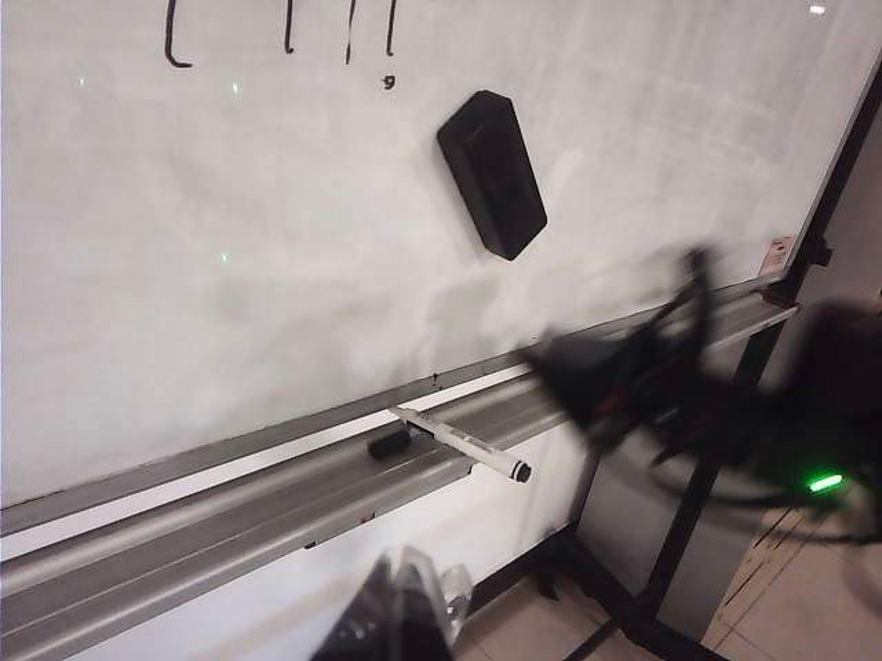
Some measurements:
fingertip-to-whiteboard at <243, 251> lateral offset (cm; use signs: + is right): -11.1
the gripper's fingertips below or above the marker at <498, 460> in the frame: below
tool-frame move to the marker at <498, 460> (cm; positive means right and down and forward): [4.1, 23.6, 30.4]
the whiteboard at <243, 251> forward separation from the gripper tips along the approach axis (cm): 26.5
